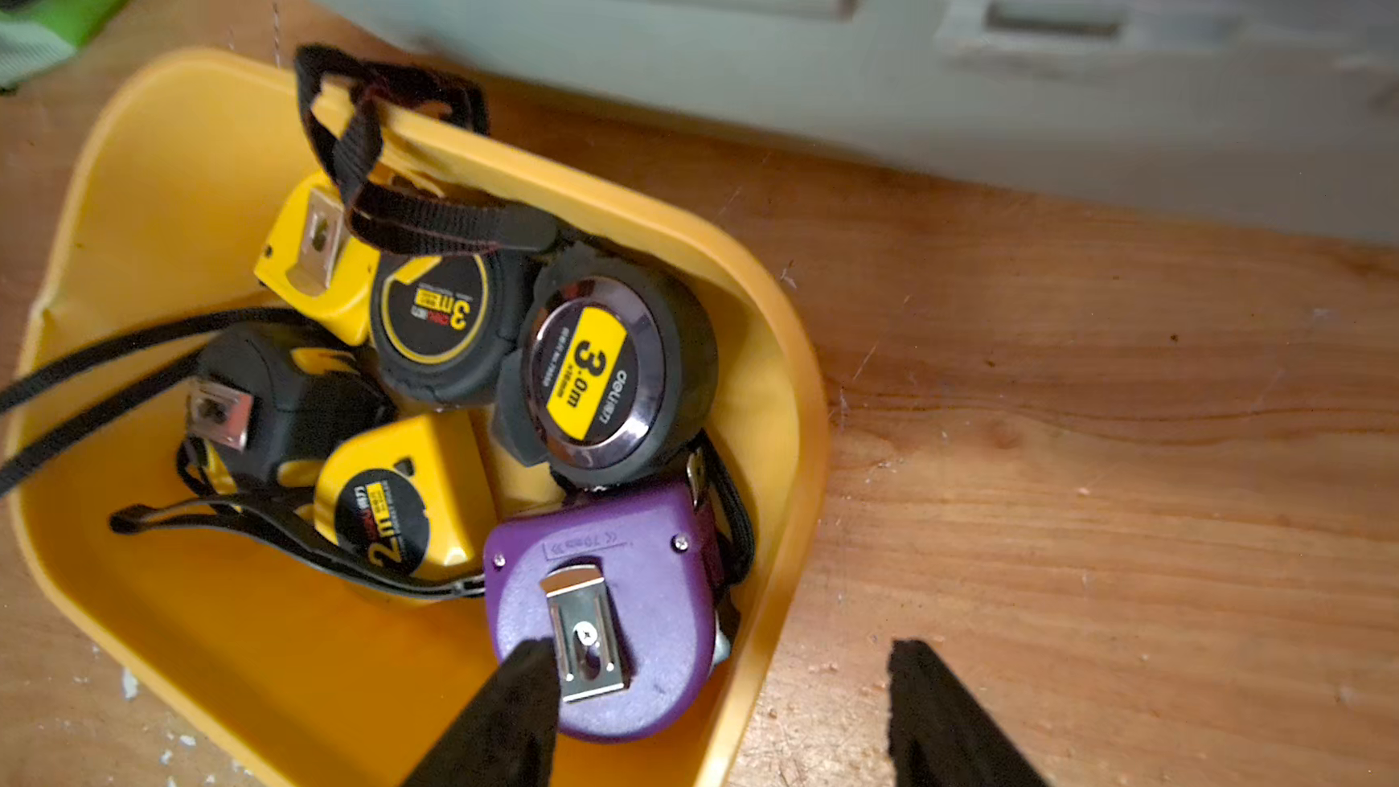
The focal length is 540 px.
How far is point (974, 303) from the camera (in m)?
0.163
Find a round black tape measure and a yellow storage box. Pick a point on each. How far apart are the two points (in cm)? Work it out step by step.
Round black tape measure: pixel (607, 383), depth ≈ 14.9 cm
Yellow storage box: pixel (323, 681), depth ≈ 16.5 cm
Difference across the image ≈ 12.5 cm
Depth difference = 16.5 - 14.9 = 1.6 cm
Distance = √(difference across the image² + depth difference²) = √(12.5² + 1.6²) = 12.6 cm
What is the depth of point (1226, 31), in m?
0.057
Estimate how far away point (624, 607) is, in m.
0.151
